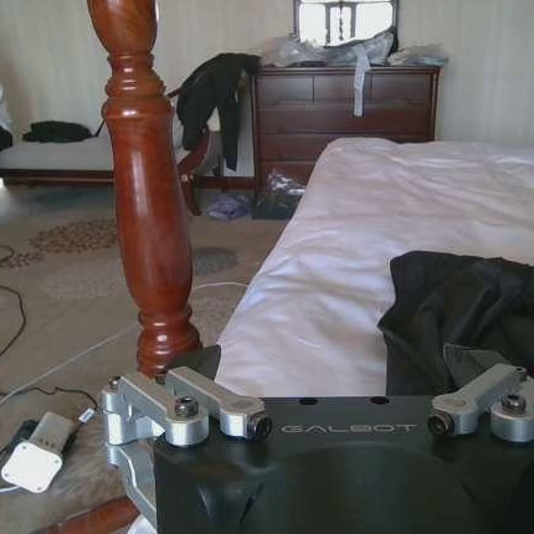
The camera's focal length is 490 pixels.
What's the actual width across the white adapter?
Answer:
0.10 m
